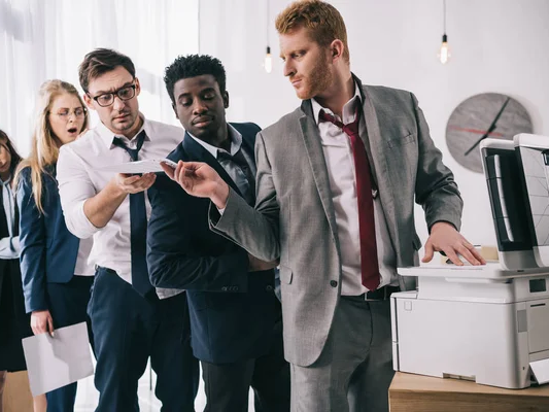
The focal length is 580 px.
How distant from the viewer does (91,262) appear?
94.5 inches

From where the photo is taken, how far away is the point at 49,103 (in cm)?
265

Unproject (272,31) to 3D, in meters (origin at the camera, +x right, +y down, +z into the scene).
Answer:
(-0.02, -1.46, 4.89)

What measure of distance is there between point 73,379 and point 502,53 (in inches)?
156

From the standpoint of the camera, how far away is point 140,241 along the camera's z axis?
89.9 inches

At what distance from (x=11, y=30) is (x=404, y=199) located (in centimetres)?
238

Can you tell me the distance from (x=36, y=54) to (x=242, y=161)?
1527 millimetres

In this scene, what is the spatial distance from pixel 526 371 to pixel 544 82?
13.0 ft

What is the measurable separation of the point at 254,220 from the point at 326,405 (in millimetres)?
530

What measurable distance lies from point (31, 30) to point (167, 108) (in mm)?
950

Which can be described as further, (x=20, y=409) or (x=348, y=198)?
(x=20, y=409)

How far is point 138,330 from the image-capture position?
2216 millimetres

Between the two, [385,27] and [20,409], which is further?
[385,27]

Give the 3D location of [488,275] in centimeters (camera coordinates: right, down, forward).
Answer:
(46, 15, 125)

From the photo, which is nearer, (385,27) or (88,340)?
(88,340)

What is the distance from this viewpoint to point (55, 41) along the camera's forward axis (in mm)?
3135

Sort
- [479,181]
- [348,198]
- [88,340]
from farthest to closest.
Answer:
[479,181] → [88,340] → [348,198]

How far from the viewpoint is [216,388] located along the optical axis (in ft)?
6.55

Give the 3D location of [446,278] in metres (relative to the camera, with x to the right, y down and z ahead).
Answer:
(0.39, 0.16, 1.33)

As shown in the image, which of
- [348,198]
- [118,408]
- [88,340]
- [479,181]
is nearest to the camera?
[348,198]

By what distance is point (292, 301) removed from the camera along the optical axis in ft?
5.36

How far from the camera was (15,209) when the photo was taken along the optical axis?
109 inches

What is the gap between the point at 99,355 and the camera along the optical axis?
220 centimetres
